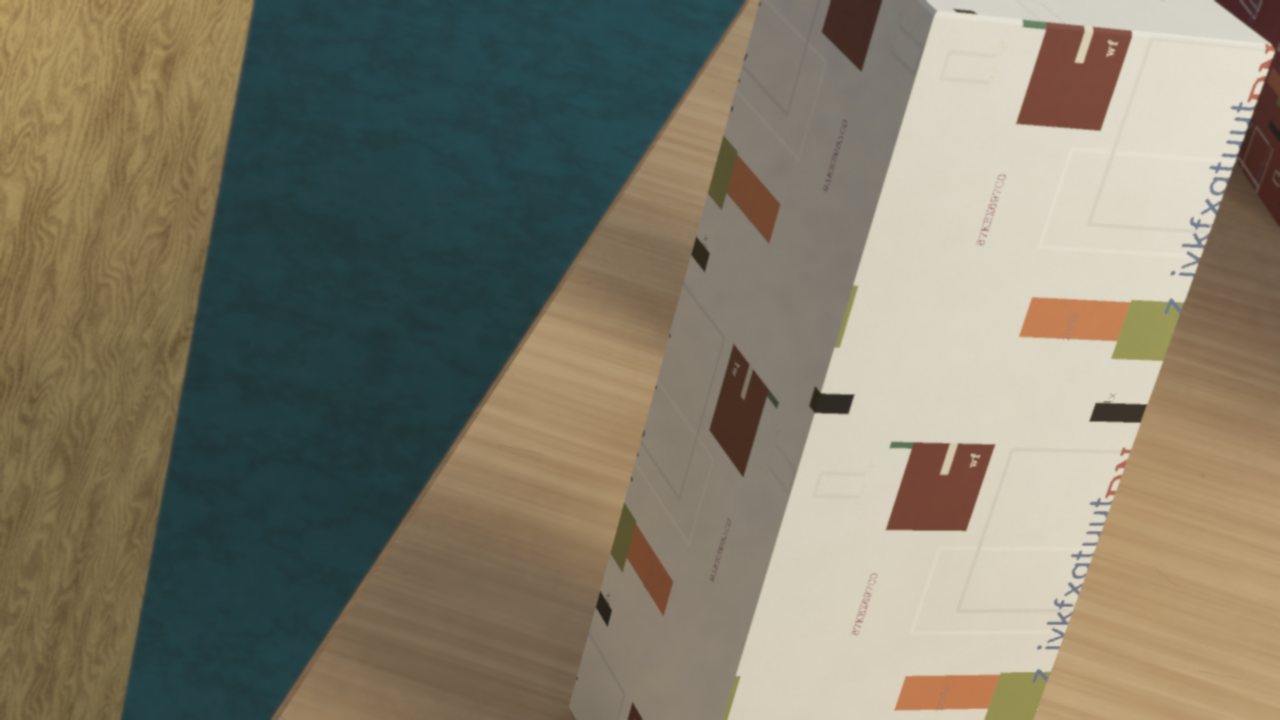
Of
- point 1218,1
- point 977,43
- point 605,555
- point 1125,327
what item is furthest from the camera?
point 1218,1

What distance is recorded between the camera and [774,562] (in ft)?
1.787

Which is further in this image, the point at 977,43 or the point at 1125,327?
the point at 1125,327

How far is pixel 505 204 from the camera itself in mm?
2949

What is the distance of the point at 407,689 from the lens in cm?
62.4

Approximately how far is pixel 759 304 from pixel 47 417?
0.664 metres

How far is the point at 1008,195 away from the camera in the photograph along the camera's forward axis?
0.520 metres

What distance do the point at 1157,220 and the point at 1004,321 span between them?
35 millimetres

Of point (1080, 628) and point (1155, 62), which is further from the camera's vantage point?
point (1080, 628)

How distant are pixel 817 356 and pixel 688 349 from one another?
5.7 centimetres

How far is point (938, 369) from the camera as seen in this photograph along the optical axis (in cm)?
53.5

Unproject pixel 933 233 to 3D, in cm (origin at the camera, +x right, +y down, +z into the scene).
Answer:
(5.5, -2.4, 51.8)

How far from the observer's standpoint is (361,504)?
2.328 metres

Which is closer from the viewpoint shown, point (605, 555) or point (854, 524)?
point (854, 524)

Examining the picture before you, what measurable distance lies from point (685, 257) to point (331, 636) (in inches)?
10.55

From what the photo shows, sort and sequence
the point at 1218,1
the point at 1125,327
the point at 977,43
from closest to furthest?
the point at 977,43, the point at 1125,327, the point at 1218,1

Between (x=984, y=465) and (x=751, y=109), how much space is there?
0.085 meters

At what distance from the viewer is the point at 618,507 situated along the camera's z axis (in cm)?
72.1

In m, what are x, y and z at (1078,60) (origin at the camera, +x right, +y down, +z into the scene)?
(0.081, -0.055, 0.510)

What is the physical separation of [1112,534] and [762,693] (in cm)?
23.9

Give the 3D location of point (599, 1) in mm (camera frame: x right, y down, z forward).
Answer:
(-52, -464, 3595)

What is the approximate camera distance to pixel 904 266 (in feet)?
1.704

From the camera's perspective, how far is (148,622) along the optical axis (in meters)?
2.100
